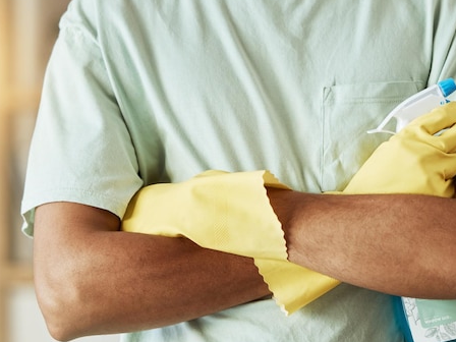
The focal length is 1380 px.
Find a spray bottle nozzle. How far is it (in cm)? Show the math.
Location: (417, 105)
Edge pixels: (368, 132), (454, 82)
Apparent size = sqrt((454 - 368)**2 + (132 - 82)**2) = 99 px
Real size ~ 10.1 cm
Depth = focal length * real size / apparent size = 1380 * 10.1 / 99 = 140.8 cm
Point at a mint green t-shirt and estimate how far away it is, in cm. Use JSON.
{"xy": [279, 113], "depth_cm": 145.7}
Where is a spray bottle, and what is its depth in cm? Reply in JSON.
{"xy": [442, 315], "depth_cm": 138.1}
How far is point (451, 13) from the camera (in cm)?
147.0
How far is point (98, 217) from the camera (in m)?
1.405
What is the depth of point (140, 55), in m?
1.458
